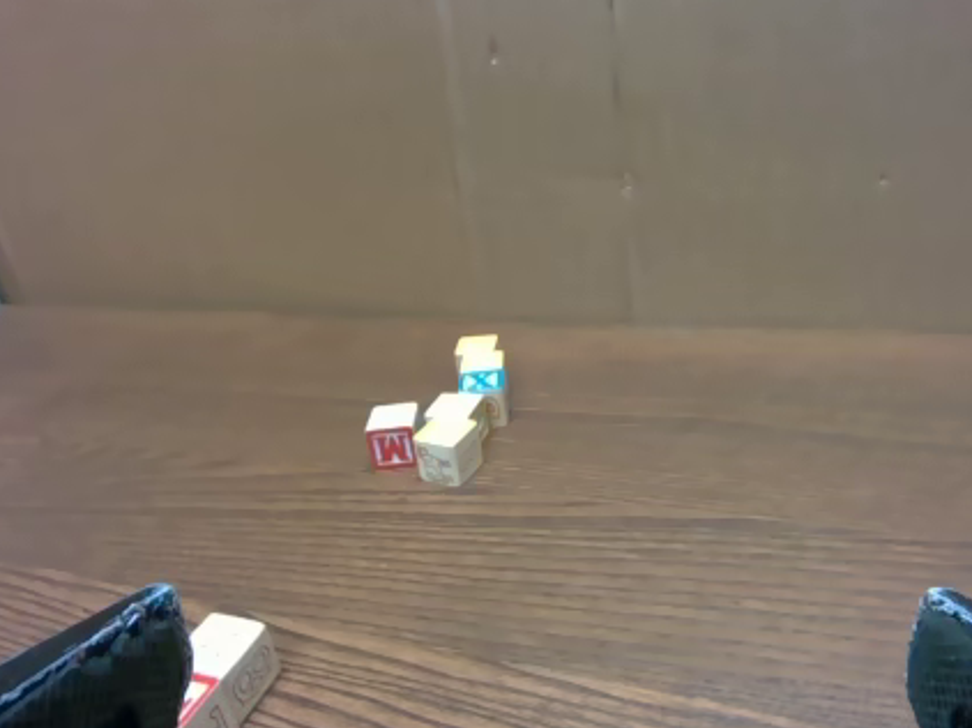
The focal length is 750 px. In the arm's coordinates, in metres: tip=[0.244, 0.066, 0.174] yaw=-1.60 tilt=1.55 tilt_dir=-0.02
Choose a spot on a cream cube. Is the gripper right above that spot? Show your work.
Cream cube: at (450, 448)
Where the gripper would land: below the image
Gap right in the image ≈ -0.075 m
Gap up in the image ≈ 0.302 m
Image right, in the arm's axes = (cos(yaw), sin(yaw)) = (cos(-1.60), sin(-1.60)) = (-0.029, -1.000)
Image up, in the arm's axes = (-sin(yaw), cos(yaw)) = (1.000, -0.029)
Move = gap right × image right + gap up × image up = -0.075 × (-0.029, -1.000) + 0.302 × (1.000, -0.029) = (0.304, 0.066) m
Target = tip + move = (0.244, 0.066) + (0.304, 0.066) = (0.548, 0.132) m
Length of the move = √(0.304² + 0.066²) = 0.311 m
Lined up (within 0.02 m)? 0.311 ≥ 0.02, so no
